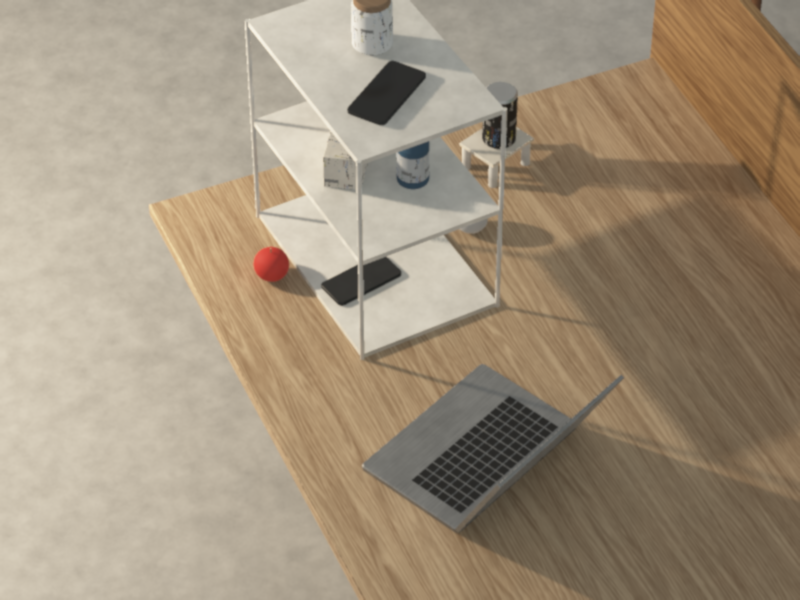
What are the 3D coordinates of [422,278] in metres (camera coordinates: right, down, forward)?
(0.042, -0.040, 4.528)

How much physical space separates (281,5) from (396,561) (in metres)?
2.797

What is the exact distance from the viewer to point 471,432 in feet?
13.953

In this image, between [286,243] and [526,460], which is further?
[286,243]

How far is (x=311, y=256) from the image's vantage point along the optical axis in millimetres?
4570

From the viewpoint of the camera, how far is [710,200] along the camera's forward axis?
4.694 m

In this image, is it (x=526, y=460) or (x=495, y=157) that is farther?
(x=495, y=157)

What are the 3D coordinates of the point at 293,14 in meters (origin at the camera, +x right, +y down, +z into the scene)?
(-0.190, -0.510, 4.338)

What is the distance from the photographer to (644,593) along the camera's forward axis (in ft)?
13.179

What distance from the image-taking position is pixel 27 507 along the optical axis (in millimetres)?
5308

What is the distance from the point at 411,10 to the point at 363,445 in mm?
784

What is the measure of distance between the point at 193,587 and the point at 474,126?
1162 millimetres

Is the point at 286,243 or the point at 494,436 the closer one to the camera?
the point at 494,436

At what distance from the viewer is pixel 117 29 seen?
255.26 inches

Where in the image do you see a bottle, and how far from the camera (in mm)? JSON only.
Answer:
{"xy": [413, 166], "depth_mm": 4317}

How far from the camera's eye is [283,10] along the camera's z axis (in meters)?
4.346

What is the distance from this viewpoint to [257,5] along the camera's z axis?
6556 mm

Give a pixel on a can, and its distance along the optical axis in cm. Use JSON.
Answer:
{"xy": [494, 125], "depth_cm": 465.7}

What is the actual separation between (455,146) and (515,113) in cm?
19.5
